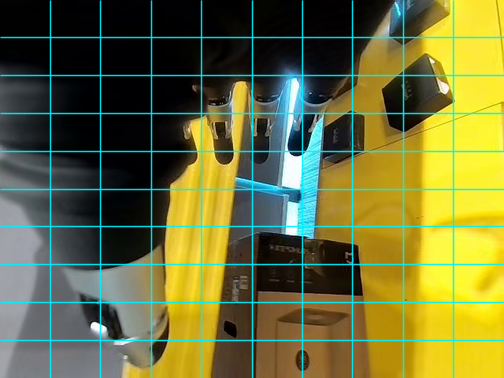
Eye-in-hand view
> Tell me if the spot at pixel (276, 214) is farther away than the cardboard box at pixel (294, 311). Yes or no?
yes
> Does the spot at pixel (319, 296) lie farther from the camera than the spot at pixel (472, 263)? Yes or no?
yes
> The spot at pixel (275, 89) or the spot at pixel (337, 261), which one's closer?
the spot at pixel (275, 89)
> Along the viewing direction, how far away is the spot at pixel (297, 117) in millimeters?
132 millimetres
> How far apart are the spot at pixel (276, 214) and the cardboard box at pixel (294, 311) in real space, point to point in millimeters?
534 millimetres
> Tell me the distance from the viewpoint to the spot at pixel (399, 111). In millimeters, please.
485 millimetres
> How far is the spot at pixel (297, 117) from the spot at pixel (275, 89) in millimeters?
24 millimetres
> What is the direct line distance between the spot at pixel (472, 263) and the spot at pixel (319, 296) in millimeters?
252 millimetres
